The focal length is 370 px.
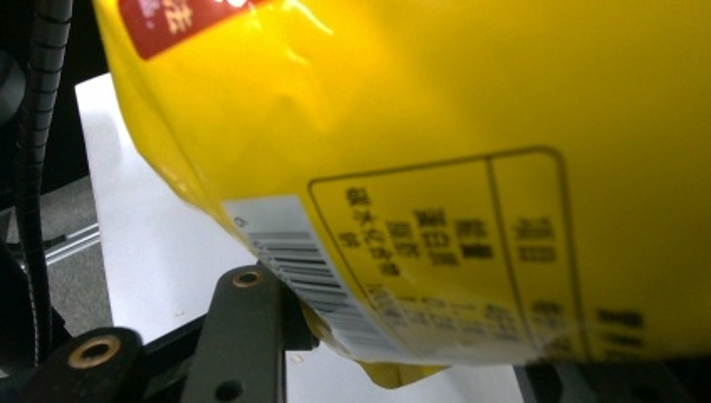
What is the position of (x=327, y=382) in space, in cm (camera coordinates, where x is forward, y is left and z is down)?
(13.9, 1.0, 6.9)

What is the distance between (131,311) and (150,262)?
0.086 ft

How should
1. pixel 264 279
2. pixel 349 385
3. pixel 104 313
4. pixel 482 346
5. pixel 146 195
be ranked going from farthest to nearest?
1. pixel 104 313
2. pixel 146 195
3. pixel 349 385
4. pixel 264 279
5. pixel 482 346

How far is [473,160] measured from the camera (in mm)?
41

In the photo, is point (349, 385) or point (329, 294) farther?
point (349, 385)

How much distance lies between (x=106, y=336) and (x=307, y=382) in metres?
0.090

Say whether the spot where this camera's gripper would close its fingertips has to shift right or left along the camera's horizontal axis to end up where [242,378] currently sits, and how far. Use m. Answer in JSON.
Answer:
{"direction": "left", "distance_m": 0.027}

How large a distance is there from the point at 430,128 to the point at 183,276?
172mm

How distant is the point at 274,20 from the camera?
4.4cm

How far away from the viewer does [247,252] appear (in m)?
0.183

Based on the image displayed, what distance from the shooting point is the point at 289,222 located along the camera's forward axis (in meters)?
0.056

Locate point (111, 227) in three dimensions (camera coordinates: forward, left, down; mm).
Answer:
(206, 139, 14)

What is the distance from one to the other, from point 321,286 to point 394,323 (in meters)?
0.015

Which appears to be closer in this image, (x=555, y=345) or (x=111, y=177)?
(x=555, y=345)

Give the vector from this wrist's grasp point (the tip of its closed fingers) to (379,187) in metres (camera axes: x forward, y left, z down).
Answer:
(-0.066, 0.006, -0.010)

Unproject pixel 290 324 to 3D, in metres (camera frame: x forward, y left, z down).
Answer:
(0.084, 0.015, 0.028)

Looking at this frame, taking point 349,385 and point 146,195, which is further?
point 146,195

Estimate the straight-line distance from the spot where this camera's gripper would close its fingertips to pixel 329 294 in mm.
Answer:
49

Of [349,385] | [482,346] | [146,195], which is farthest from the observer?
[146,195]

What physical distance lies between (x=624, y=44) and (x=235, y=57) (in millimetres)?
42

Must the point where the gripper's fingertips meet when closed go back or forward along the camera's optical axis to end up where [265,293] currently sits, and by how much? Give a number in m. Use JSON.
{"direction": "back", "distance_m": 0.032}

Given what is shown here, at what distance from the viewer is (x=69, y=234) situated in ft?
3.663

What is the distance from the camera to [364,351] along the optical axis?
0.260 ft

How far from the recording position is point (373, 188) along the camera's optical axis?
4.7cm

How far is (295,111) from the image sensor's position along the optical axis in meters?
0.046

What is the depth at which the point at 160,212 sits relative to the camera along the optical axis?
20.9 centimetres

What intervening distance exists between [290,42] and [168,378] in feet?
0.213
